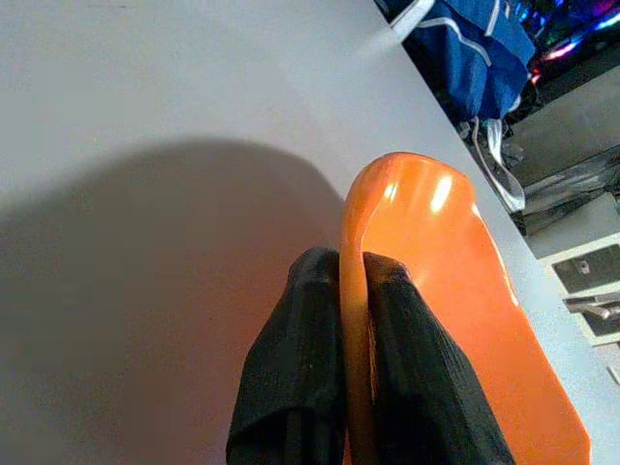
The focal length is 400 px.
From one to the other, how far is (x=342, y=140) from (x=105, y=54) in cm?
13.7

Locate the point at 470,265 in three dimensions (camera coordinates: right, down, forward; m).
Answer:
(0.086, 0.017, 0.214)

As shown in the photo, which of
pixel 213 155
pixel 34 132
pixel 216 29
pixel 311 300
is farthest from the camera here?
pixel 216 29

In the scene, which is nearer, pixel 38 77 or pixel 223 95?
pixel 38 77

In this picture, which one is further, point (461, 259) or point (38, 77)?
point (461, 259)

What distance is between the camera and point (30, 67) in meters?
0.109

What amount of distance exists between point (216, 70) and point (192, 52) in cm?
1.2

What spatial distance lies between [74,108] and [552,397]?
0.243 metres

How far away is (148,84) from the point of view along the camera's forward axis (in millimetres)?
140

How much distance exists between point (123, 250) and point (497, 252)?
186 millimetres

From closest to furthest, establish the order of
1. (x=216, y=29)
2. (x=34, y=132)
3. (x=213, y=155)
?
(x=34, y=132) → (x=213, y=155) → (x=216, y=29)

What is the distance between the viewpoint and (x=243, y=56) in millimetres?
196

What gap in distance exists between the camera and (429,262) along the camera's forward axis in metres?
0.205

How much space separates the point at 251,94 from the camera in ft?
0.610

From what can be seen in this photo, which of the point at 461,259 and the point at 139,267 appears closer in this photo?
the point at 139,267

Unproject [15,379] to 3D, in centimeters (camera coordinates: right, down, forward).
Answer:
(-5.8, 2.8, 7.7)

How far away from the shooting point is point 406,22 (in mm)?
491

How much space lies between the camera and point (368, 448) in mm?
63

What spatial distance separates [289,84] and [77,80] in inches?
4.75

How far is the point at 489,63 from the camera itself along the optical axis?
56.2 centimetres

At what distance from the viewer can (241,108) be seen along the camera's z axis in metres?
0.176

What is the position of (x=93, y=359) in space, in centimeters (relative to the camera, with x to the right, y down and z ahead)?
(-4.9, 2.8, 8.8)
